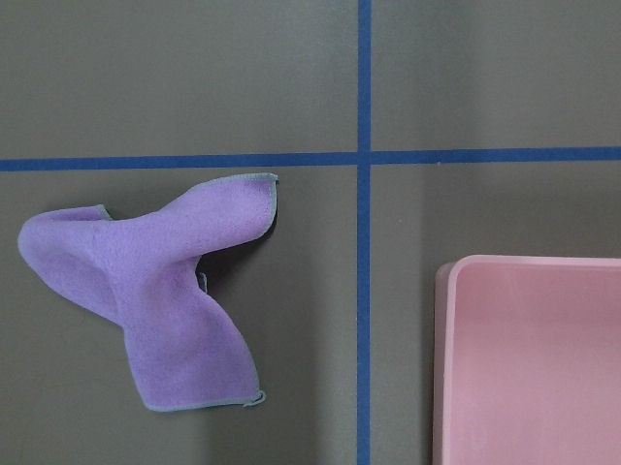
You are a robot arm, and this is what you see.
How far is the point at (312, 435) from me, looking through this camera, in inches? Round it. 14 in, roughly.
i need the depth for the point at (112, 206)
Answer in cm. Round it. Somewhere near 37 cm.
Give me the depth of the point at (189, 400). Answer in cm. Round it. Estimated at 35 cm.
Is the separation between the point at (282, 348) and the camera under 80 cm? Yes
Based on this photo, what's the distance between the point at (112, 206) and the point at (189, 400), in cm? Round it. About 17 cm, straight-line.
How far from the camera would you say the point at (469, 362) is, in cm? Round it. I'd say 33 cm.
